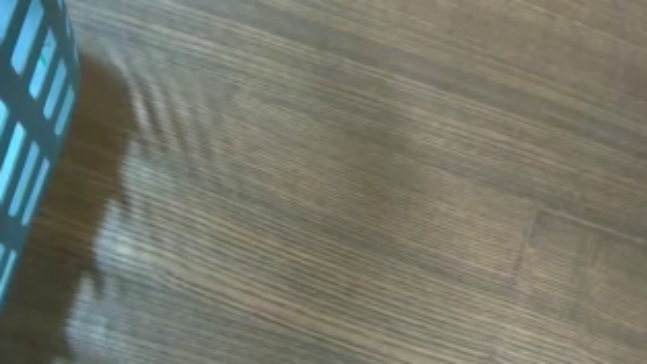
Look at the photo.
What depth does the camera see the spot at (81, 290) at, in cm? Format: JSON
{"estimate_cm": 30.5}
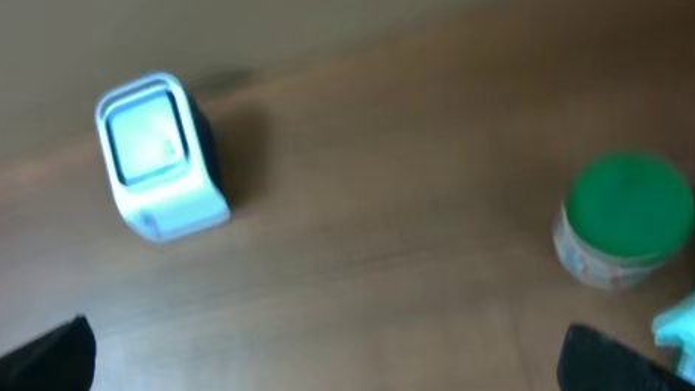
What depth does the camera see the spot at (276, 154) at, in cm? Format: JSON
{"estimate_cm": 47.6}
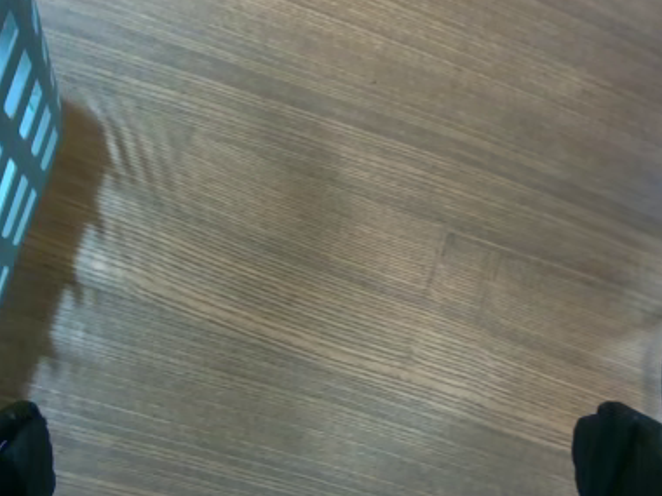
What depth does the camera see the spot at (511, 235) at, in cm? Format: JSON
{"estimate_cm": 35.8}
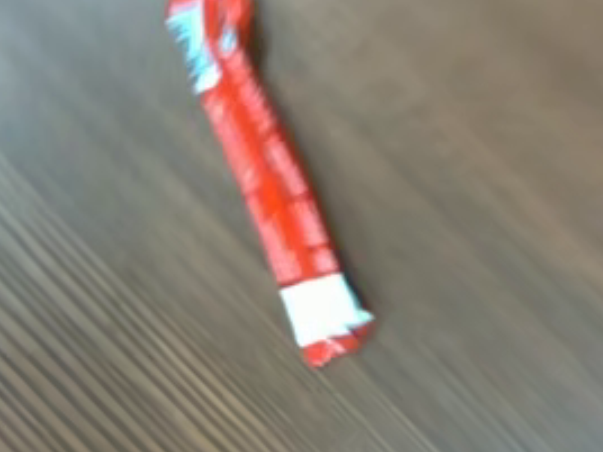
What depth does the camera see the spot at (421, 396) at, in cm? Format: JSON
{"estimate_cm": 29.3}
